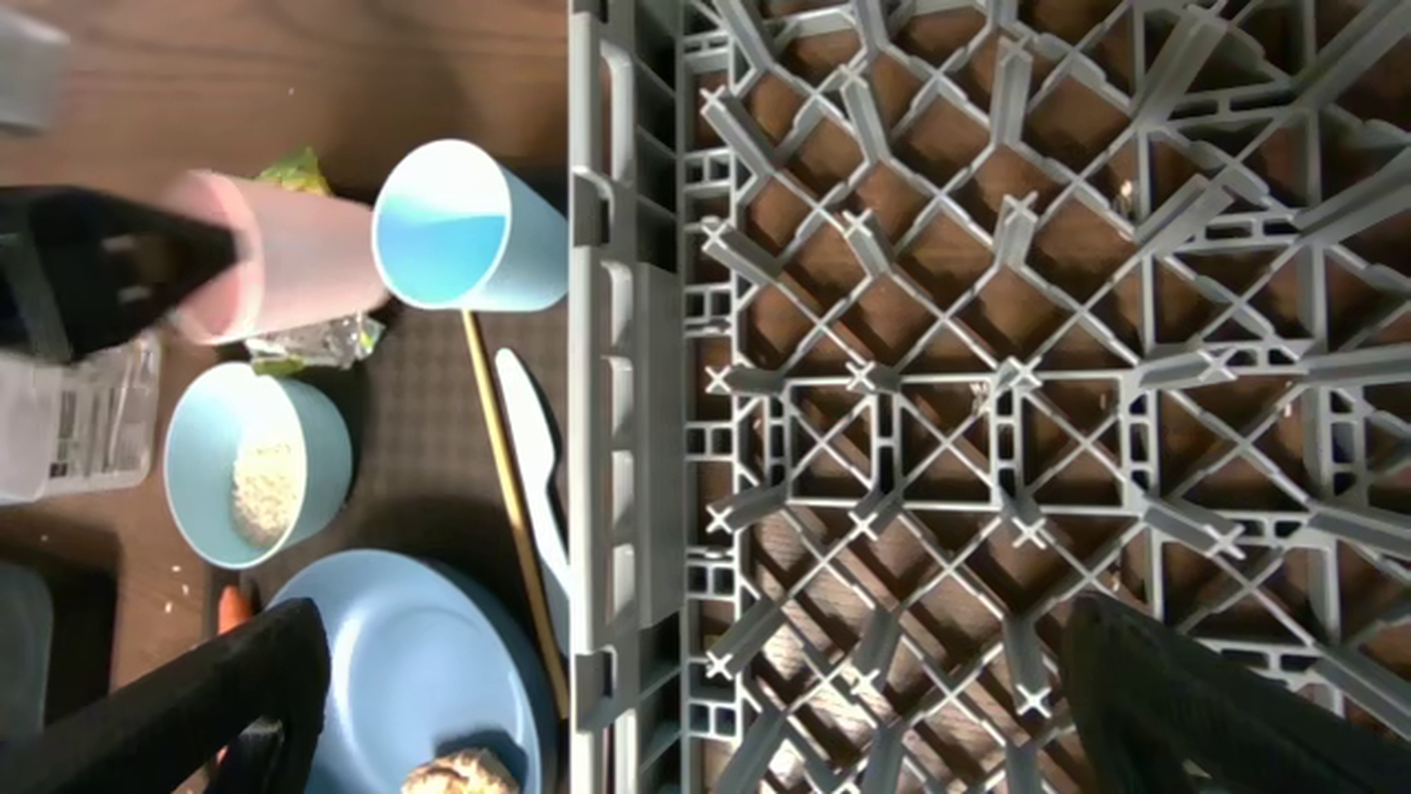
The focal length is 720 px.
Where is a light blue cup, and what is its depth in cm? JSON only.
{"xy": [468, 230], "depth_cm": 36.3}
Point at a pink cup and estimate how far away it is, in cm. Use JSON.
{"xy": [300, 279], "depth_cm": 35.1}
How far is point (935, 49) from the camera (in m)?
0.321
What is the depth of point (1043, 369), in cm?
30.2
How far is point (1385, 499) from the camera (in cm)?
26.0
